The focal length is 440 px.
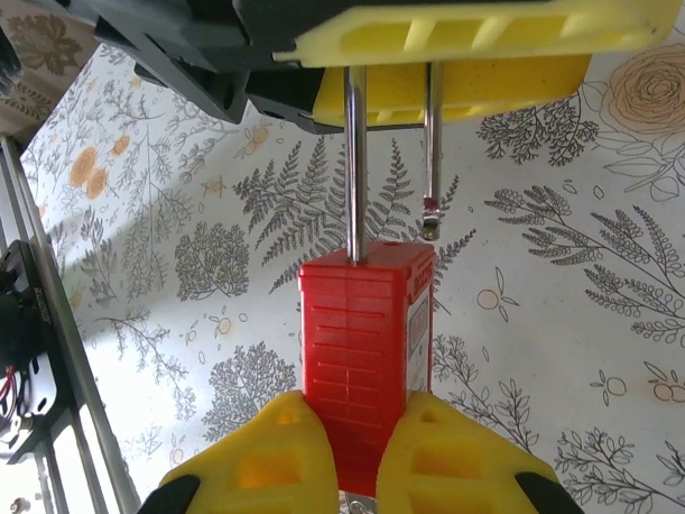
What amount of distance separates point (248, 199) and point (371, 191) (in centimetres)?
8.6

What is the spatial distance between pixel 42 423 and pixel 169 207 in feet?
0.55

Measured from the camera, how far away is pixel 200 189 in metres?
0.30

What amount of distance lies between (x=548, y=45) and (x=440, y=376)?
13.6 centimetres

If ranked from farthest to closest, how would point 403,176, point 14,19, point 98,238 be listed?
point 14,19, point 98,238, point 403,176

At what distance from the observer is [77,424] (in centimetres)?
28.8

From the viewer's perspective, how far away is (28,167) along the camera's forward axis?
1.546ft

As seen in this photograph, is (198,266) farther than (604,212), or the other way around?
(198,266)

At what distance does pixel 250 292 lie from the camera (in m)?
0.24

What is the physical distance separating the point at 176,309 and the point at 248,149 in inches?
4.33

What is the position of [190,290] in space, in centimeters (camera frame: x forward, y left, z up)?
(27.0, 9.4, -2.0)

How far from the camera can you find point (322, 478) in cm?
6.4

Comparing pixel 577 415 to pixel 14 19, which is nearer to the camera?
pixel 577 415

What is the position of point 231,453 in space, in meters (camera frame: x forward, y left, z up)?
(0.070, 0.018, -0.031)

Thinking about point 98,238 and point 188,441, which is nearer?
point 188,441

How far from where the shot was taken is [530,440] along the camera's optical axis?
15.1 cm

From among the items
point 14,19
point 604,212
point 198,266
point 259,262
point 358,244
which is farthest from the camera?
point 14,19

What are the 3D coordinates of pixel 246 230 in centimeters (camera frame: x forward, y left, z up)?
(26.0, 5.7, 1.6)

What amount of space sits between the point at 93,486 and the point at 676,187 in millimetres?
331

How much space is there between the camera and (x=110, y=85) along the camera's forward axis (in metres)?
0.43

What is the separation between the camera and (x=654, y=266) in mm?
147

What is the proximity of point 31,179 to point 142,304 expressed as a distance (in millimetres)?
278

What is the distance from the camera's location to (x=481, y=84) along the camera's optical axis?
9.7 centimetres
